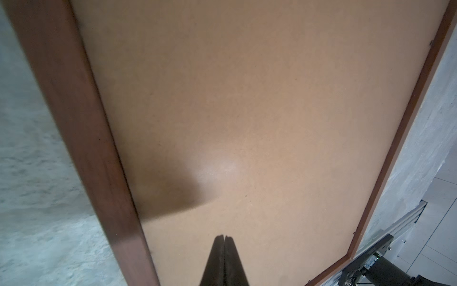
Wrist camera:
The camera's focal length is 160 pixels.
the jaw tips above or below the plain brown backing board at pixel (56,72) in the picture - below
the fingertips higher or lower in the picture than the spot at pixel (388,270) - higher
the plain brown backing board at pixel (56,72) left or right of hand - left
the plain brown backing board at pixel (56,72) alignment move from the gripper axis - left: 6.1 cm, then up: 8.6 cm
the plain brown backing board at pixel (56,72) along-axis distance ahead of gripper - 0.5 cm
